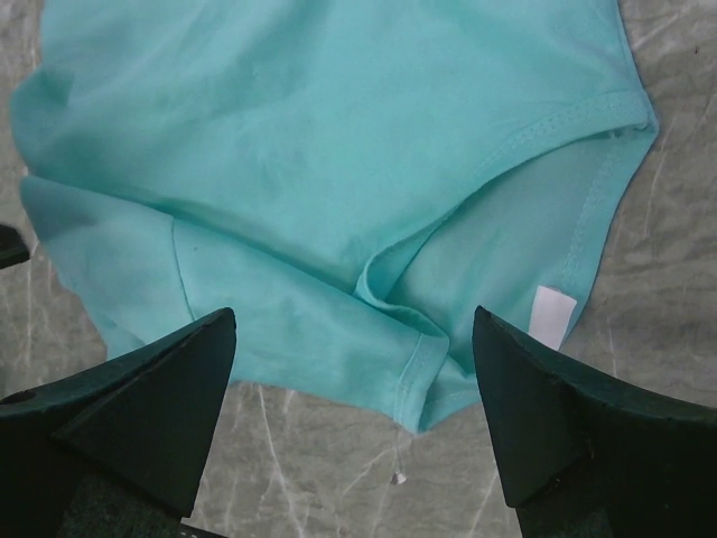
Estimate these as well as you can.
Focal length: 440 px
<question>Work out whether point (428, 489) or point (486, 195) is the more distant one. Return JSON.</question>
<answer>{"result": "point (428, 489)"}</answer>
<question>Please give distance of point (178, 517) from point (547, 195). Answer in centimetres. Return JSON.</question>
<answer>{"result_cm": 18.3}</answer>
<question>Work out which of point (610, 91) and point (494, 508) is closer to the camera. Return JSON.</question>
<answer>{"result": "point (610, 91)"}</answer>
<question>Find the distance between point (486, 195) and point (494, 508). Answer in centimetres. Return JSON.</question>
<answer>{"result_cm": 16.2}</answer>
